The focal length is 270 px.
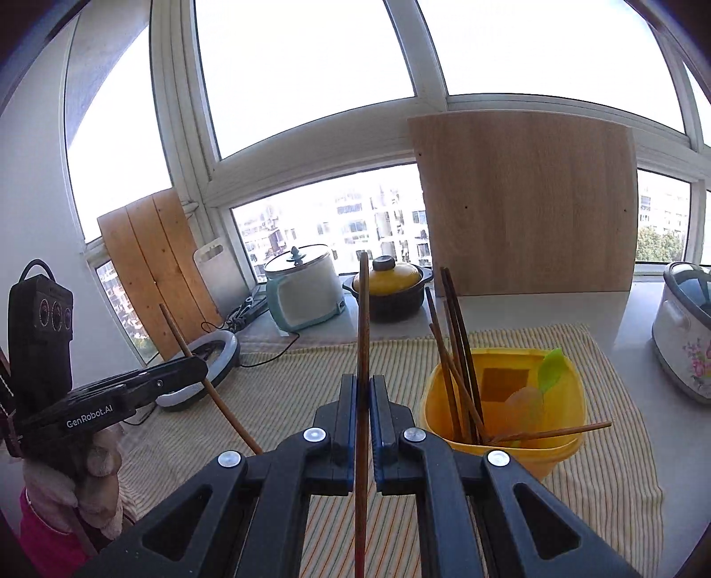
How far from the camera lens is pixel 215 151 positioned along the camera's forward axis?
2.098 ft

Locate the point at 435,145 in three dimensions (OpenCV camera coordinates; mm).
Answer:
(159, -335, 471)

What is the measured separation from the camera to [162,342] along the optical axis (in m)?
0.58

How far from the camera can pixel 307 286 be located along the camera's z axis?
592mm

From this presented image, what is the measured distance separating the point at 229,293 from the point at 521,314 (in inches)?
32.20

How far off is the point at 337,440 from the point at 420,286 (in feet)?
1.62

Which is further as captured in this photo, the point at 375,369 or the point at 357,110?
the point at 357,110

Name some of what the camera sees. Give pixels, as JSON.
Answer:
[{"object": "yellow holder", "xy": [499, 399]}]

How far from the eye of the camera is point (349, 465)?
70mm

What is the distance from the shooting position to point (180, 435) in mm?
387

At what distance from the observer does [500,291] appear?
1.888 ft

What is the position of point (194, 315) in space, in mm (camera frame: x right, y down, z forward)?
(-464, 20, 683)

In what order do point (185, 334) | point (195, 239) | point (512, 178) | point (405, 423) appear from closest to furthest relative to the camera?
1. point (405, 423)
2. point (512, 178)
3. point (185, 334)
4. point (195, 239)

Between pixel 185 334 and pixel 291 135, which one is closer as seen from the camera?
pixel 291 135

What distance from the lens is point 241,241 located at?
2.738 feet

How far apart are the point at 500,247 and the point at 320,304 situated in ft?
1.40

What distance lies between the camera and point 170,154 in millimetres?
606

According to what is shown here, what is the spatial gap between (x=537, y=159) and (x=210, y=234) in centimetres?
91.9
